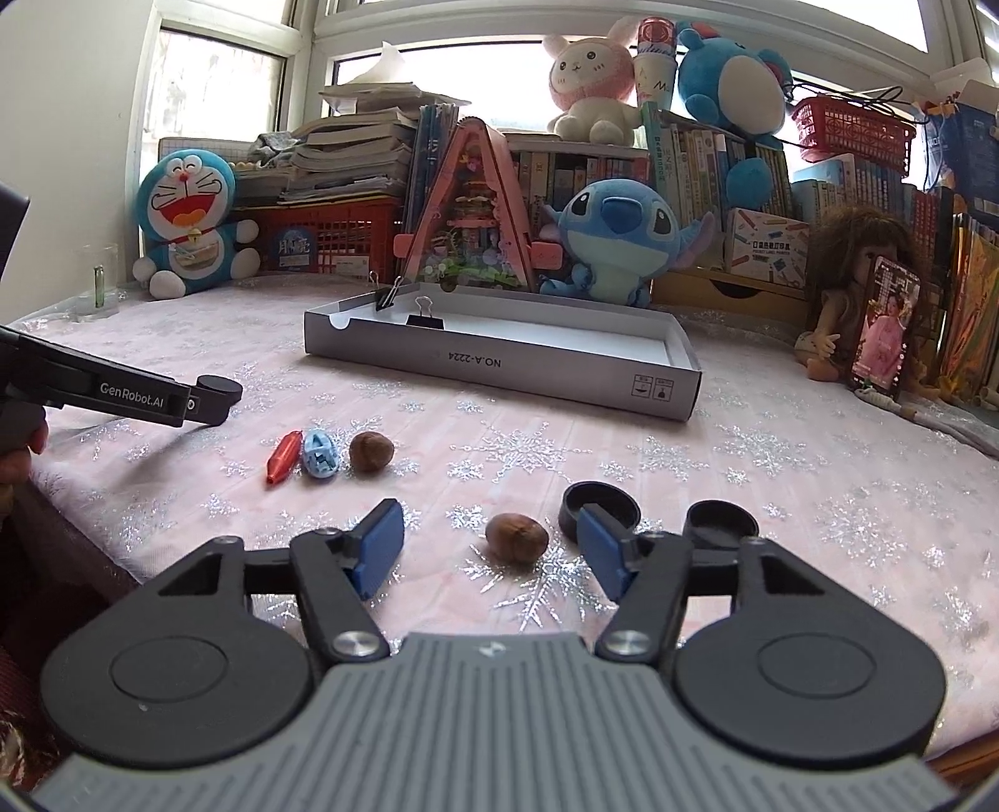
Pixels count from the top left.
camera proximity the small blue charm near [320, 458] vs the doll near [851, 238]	small blue charm
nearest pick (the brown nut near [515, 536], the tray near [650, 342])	brown nut
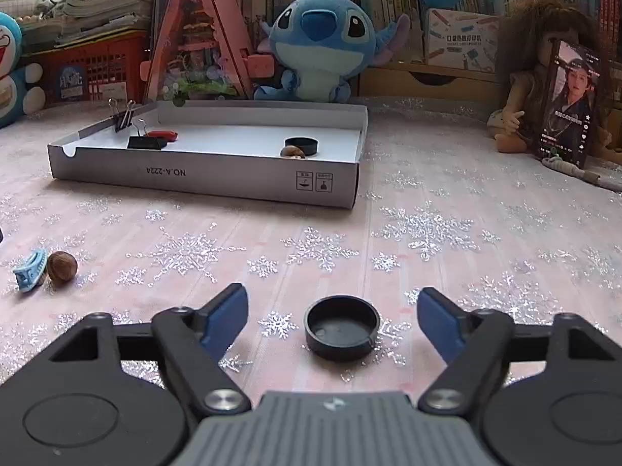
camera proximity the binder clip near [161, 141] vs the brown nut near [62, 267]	brown nut
